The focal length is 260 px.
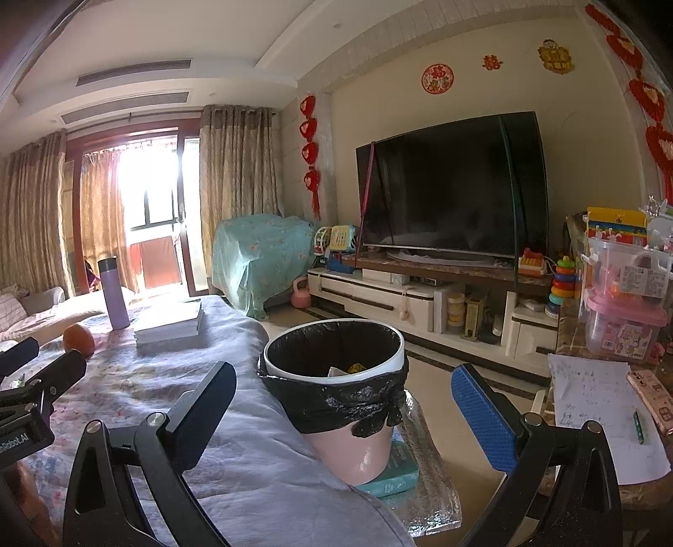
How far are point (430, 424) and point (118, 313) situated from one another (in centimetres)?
101.0

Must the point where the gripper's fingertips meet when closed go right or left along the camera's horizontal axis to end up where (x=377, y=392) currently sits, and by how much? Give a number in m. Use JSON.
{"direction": "right", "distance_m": 0.038}

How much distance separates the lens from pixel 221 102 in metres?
1.96

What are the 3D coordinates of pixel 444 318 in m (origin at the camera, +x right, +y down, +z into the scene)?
(0.503, 0.139, 1.195)

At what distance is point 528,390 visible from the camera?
32.34 inches

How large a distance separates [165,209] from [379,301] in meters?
3.17

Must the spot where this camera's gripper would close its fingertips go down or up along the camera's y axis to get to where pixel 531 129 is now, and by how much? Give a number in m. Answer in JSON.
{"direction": "up", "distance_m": 0.697}

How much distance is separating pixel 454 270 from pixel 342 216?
1190mm

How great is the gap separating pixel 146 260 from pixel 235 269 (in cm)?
197.7

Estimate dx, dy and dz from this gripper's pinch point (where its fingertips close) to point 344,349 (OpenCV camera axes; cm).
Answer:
(0.5, 6.6, 31.5)

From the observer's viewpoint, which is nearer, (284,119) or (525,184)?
(525,184)

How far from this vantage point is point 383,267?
1.40 meters

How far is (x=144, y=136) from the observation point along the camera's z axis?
5.800 feet

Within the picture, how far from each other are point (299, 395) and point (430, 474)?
0.35 meters

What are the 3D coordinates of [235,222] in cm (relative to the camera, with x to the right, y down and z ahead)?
(-99.3, -63.7, 225.6)

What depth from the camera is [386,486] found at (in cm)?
35.0

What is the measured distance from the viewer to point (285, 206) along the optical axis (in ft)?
8.84

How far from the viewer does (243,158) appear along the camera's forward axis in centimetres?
232.6

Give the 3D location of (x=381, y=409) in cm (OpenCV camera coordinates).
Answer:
(4.6, 13.6, 27.3)

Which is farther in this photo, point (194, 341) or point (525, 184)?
point (525, 184)

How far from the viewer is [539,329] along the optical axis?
80.4 cm

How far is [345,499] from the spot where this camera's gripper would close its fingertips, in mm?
141

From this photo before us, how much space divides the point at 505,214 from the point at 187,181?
2.69 m

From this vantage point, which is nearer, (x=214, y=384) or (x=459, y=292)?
(x=214, y=384)

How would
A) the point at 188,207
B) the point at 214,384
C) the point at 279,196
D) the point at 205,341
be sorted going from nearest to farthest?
the point at 214,384
the point at 205,341
the point at 188,207
the point at 279,196

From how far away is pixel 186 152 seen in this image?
2.06 m

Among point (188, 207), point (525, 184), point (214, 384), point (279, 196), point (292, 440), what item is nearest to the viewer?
point (214, 384)
